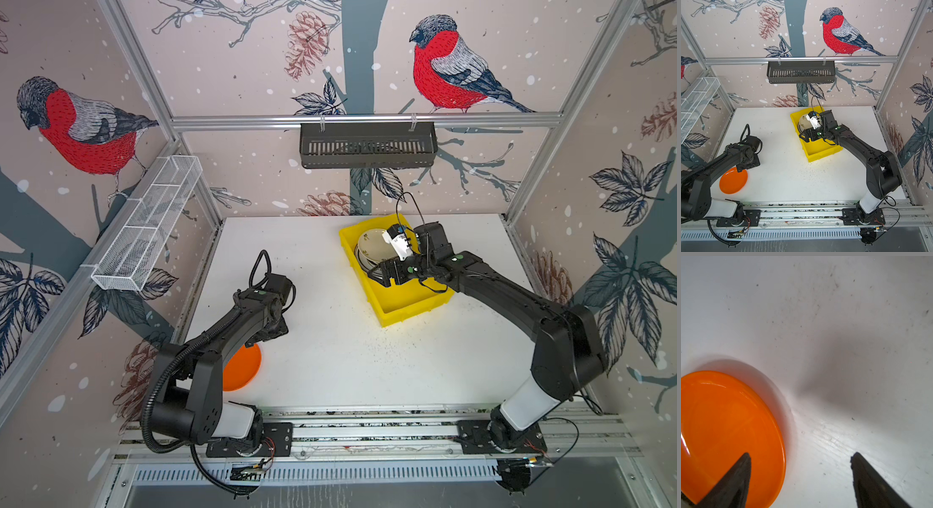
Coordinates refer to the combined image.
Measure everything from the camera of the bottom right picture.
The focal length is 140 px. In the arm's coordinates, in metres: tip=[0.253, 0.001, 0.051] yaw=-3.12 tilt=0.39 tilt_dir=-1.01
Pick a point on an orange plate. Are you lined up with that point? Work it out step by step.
Orange plate: at (712, 430)
Going straight down, the gripper lands at: (807, 428)
Offset right in the picture ≈ -0.106 m
Offset up in the picture ≈ -0.012 m
Picture right, in the arm's axes = (cos(yaw), sin(yaw)) = (cos(-3.12), sin(-3.12)) = (-1.000, -0.022)
Picture up, in the arm's axes = (-sin(yaw), cos(yaw)) = (0.022, -1.000)
Move = offset right × picture right + offset up × picture up = -0.106 × (-1.000, -0.022) + (-0.012) × (0.022, -1.000) = (0.106, 0.014) m
New position = tip + move = (0.253, 0.001) + (0.106, 0.014) = (0.359, 0.015) m
Length of the move = √(0.106² + 0.014²) = 0.107 m
Lined up (within 0.02 m)? 0.107 ≥ 0.02, so no
